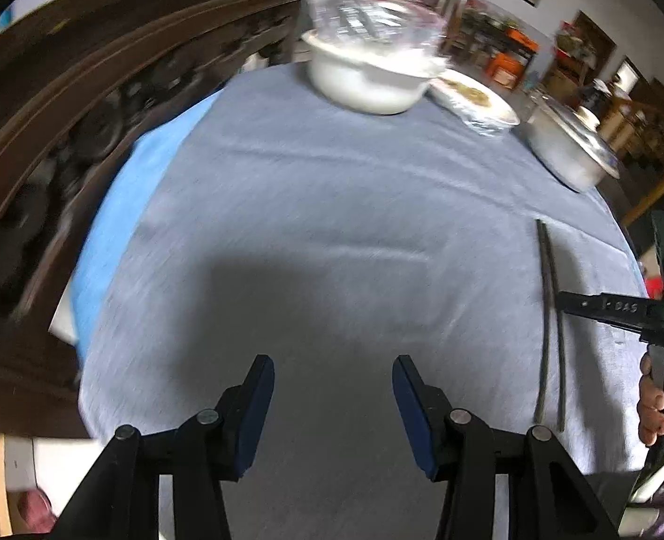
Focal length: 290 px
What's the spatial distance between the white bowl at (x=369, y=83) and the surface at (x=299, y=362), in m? Just about 0.293 metres.
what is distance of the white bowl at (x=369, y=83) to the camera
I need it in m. 0.273 metres from the camera.
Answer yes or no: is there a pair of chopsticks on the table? Yes, a pair of dark chopsticks is lying on the table.
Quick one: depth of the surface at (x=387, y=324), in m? About 0.190 metres from the camera.
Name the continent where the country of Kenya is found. Africa
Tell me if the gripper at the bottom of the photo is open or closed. The gripper is open.
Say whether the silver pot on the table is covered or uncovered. The silver pot is covered with a lid.
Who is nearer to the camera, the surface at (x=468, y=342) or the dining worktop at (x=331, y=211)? That would be the surface at (x=468, y=342).
